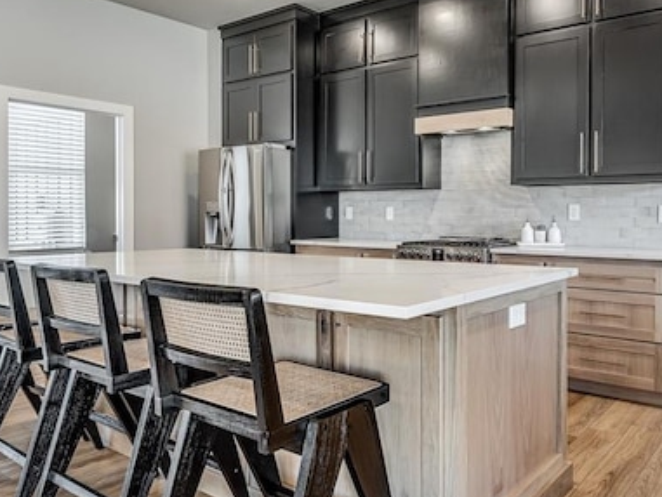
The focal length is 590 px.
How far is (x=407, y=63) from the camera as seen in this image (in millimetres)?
4626

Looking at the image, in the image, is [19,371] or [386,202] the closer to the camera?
[19,371]

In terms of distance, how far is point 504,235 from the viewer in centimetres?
442

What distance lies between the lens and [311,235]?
17.6 feet

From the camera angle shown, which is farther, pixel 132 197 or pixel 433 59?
pixel 132 197

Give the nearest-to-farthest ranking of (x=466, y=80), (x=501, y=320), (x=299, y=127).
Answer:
(x=501, y=320), (x=466, y=80), (x=299, y=127)

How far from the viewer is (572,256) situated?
133 inches

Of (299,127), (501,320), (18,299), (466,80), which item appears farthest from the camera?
(299,127)

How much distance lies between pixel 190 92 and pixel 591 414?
14.6 ft

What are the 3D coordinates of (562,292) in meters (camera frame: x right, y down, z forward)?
(0.87, 0.17, 2.16)

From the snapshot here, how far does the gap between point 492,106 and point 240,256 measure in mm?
2124

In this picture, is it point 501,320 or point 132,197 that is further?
point 132,197

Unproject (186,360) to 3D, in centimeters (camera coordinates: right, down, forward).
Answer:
(-34, 26, 145)

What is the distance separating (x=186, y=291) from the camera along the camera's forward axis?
1.36 metres

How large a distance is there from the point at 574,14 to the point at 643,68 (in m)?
0.59

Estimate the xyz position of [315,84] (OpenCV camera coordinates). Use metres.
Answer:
(-0.13, -1.47, 5.28)

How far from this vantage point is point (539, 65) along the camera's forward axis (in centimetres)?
382

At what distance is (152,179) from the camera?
545cm

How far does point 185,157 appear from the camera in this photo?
18.7ft

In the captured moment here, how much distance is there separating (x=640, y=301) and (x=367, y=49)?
2.98 meters

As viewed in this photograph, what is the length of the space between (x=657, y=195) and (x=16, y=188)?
456 cm

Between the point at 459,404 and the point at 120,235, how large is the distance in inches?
168

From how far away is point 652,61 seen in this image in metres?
3.35
